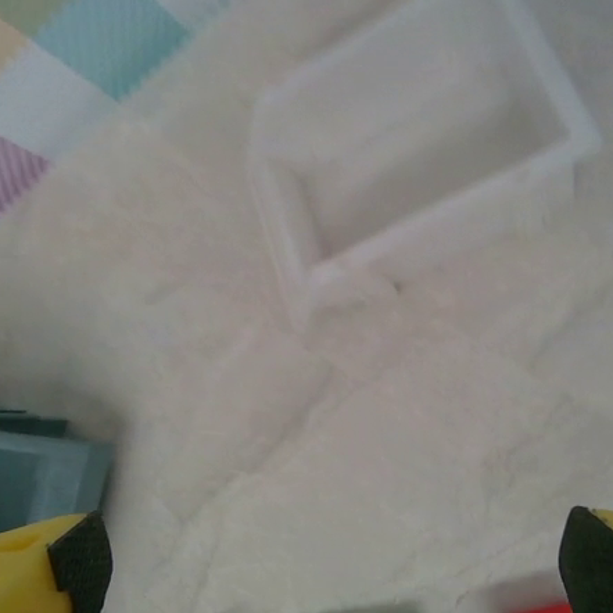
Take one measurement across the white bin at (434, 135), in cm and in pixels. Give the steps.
Actual span ≈ 18.2 cm
Edges: (260, 209), (563, 72)
Span in pixels = √((563 − 260)² + (209 − 72)²) = 333 px
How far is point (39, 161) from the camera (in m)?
0.496
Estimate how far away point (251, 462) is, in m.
0.359
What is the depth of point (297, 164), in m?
0.367
